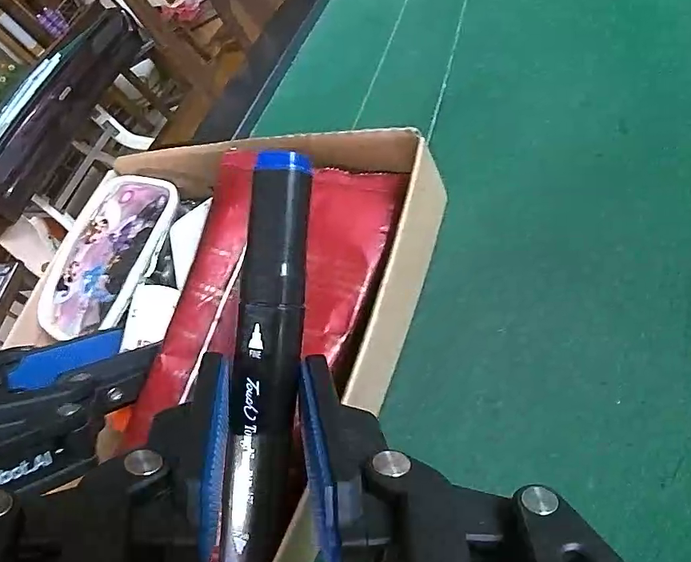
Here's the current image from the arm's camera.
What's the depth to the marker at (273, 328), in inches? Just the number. 4.4
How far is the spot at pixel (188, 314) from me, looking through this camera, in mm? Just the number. 162
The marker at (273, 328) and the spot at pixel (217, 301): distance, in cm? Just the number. 5.6
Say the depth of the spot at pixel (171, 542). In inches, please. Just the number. 2.5
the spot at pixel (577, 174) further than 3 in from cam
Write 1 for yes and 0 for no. 1
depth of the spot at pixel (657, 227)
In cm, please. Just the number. 14.1
